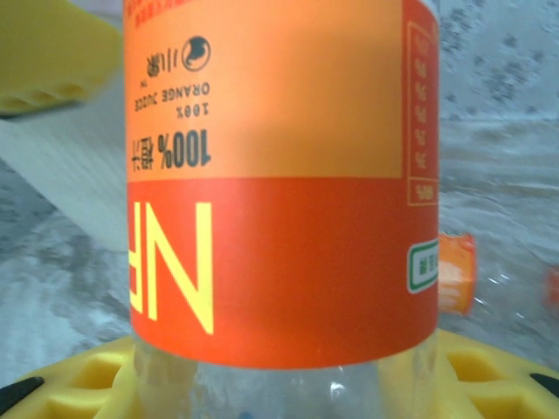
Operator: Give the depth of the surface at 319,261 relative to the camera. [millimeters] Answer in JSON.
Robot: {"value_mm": 53}
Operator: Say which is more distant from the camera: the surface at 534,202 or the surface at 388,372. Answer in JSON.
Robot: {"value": "surface at 534,202"}
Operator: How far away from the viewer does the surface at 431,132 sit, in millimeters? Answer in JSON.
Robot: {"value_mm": 65}
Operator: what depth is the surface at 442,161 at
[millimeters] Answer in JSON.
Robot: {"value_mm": 378}
